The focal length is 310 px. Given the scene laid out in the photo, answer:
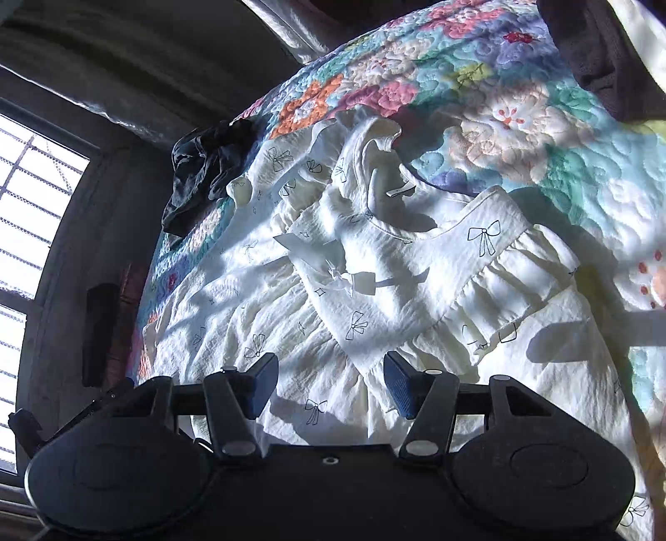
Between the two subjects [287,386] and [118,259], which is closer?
[287,386]

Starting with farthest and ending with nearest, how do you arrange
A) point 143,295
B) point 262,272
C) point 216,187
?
1. point 143,295
2. point 216,187
3. point 262,272

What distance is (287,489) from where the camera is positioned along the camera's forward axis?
0.154 feet

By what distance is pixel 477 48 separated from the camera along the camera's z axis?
0.920 ft

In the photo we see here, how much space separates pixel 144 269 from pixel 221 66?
34.34 inches

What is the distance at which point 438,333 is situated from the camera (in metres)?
0.216

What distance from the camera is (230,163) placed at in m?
0.580

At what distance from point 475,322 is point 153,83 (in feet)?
4.079

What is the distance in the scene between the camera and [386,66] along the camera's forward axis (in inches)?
14.91

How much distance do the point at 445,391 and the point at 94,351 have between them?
37.41 inches

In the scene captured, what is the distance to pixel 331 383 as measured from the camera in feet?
0.869

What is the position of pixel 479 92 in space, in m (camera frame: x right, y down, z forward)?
(0.167, -0.220, 0.265)

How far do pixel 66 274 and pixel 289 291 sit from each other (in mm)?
1055

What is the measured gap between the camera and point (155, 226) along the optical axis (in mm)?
1091

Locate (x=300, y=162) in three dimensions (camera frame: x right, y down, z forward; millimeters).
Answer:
(-38, -167, 384)

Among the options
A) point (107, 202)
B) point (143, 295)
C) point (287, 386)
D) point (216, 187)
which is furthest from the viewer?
point (107, 202)

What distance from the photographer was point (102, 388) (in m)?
0.687

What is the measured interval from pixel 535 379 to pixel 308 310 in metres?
0.216

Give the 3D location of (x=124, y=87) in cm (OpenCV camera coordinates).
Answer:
(-73.0, -71.9, 74.6)

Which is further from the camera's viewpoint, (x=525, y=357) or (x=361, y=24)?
(x=361, y=24)

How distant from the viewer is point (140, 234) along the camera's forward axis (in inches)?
41.38

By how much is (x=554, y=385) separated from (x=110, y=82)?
133.4cm

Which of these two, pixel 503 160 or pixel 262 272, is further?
pixel 262 272
